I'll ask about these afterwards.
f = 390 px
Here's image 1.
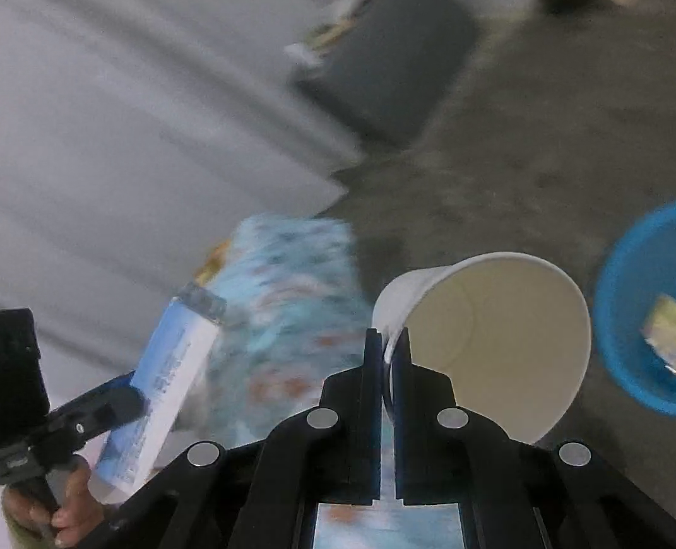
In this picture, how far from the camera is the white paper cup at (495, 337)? ~0.156 m
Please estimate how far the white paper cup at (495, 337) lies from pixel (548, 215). ~0.650 m
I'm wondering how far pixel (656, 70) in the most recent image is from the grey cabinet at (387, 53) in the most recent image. ~0.719 m
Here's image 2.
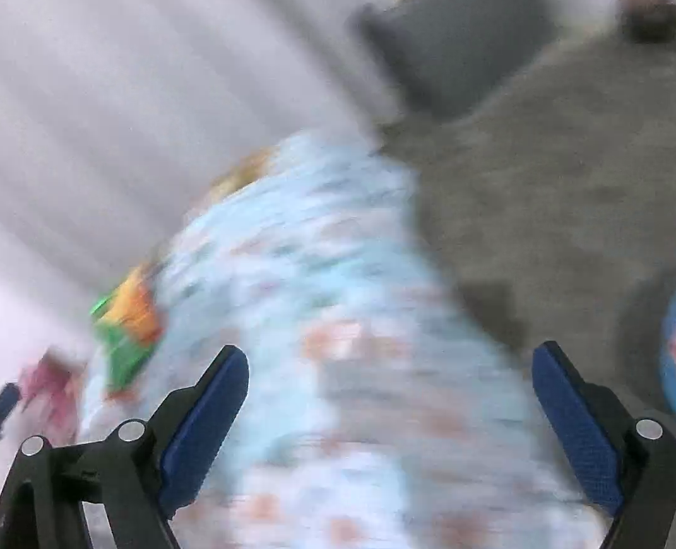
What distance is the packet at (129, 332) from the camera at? ~0.493 m
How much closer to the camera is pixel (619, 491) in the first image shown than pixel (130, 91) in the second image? 0.887 m
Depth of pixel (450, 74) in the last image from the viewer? ~0.948 m
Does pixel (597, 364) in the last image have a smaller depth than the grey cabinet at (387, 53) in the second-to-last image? yep
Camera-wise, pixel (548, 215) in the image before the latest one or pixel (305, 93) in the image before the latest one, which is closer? pixel (548, 215) in the image before the latest one
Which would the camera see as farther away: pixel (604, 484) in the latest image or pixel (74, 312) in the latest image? pixel (74, 312) in the latest image
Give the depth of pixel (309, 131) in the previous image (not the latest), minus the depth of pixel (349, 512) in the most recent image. 1.049 m
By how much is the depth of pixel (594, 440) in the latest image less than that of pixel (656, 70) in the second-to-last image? 0.474 m
